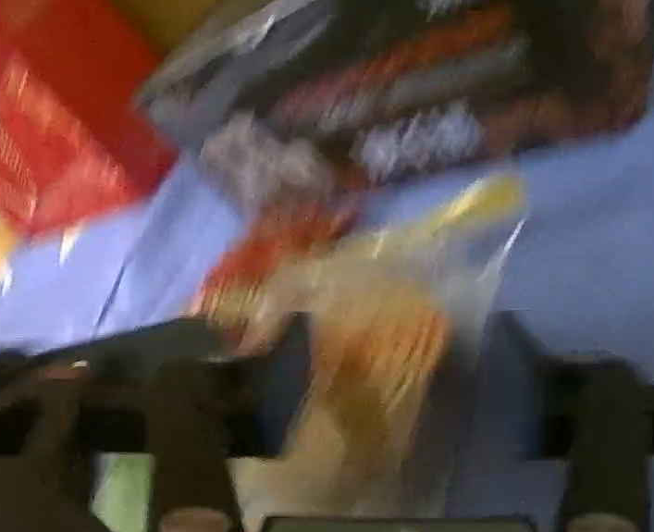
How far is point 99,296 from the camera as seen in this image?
387 mm

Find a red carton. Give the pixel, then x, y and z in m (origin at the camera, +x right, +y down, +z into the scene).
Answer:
[46,90], at (-0.191, -0.112, 0.425)

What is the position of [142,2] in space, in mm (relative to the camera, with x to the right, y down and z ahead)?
(-148, -200, 495)

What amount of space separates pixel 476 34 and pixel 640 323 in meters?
0.09

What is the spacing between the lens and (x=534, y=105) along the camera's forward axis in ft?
0.62

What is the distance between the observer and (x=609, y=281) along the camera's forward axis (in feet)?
0.50

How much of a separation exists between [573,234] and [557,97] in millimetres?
42

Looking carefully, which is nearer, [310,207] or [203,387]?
[203,387]

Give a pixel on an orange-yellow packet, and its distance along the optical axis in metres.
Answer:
(379,349), 0.149 metres

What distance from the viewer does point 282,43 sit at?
0.22 metres

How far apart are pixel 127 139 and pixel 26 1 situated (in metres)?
0.12

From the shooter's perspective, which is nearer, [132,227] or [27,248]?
[132,227]

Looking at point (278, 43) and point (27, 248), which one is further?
point (27, 248)

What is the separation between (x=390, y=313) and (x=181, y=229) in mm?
245

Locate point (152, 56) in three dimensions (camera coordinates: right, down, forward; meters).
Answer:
(-0.136, -0.155, 0.495)

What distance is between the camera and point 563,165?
0.20 meters

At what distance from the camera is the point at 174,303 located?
0.32 meters

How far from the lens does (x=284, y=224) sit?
286 mm

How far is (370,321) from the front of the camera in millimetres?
152
